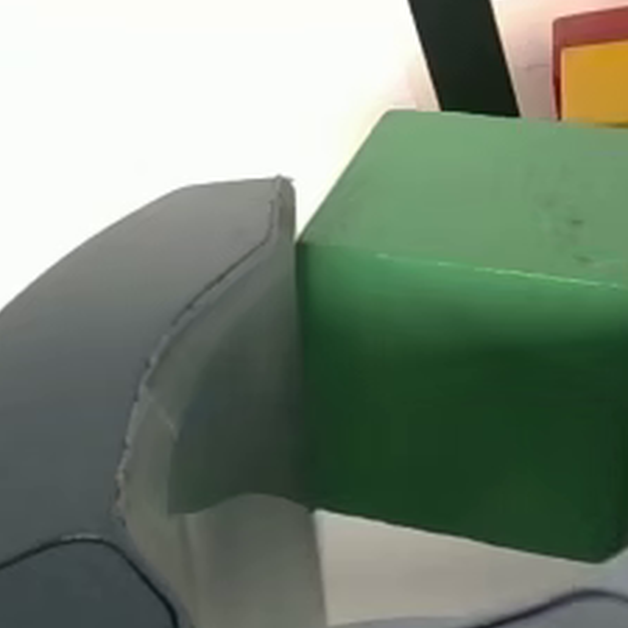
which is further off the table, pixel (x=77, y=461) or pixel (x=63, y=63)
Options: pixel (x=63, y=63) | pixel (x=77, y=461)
pixel (x=77, y=461)

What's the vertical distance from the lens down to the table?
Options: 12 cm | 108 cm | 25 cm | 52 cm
25 cm

